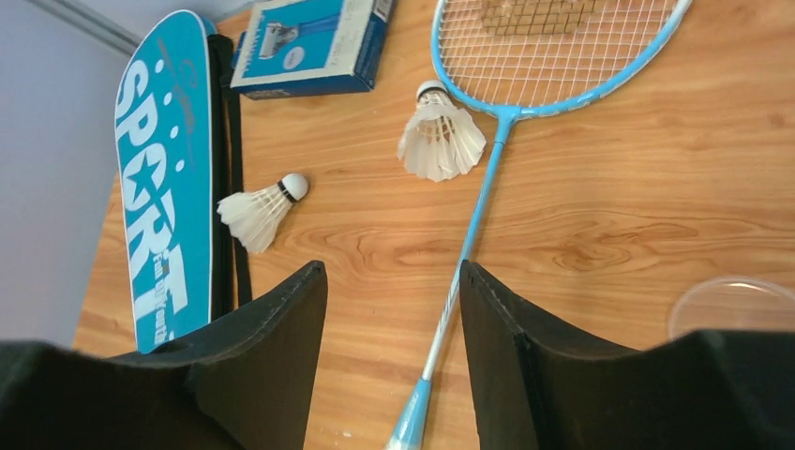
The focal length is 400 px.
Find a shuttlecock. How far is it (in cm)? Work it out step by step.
Position in the image: (252, 211)
Opposite edges: (232, 235), (294, 173)
Apparent size = √((294 - 232)² + (235 - 173)²) = 88 px
Physical size ≈ 8.3 cm
Distance = focal length · physical size / apparent size = 400 · 8.3 / 88 = 37.7 cm
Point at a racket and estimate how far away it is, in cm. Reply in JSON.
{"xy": [533, 56], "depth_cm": 31.1}
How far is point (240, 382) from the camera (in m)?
0.069
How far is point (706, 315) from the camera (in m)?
0.225
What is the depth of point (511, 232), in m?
0.294
